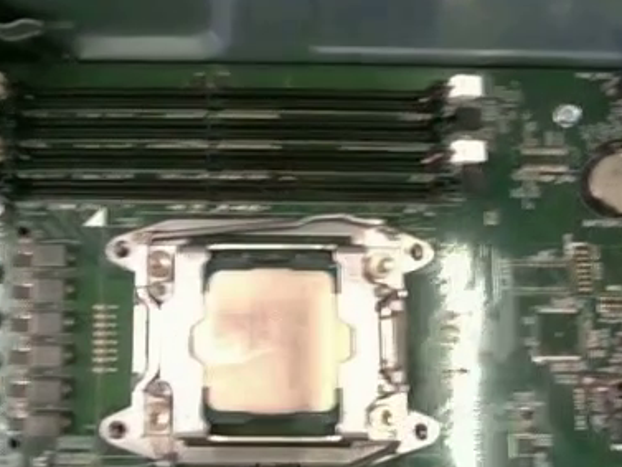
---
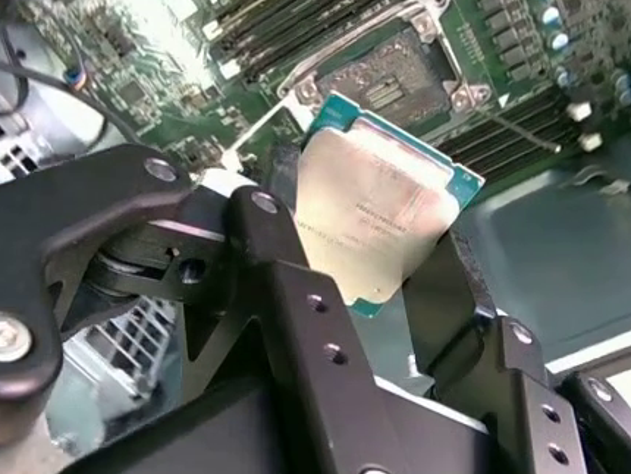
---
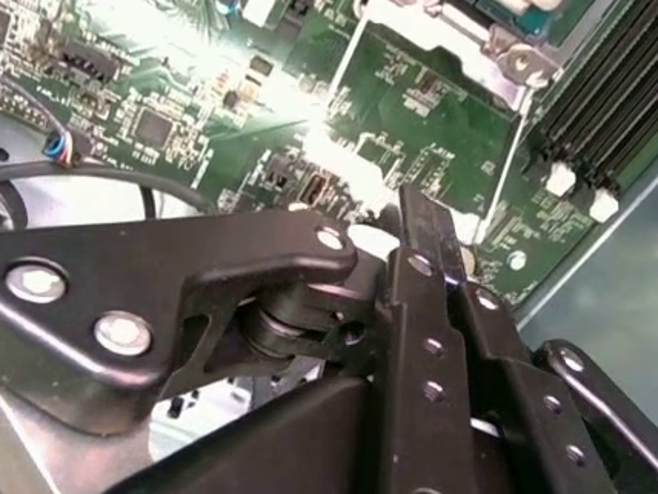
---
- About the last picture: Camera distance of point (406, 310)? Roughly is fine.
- 10 centimeters
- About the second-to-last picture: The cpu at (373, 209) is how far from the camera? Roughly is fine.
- 15 centimeters
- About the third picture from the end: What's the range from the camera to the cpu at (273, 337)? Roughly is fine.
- 20 centimeters
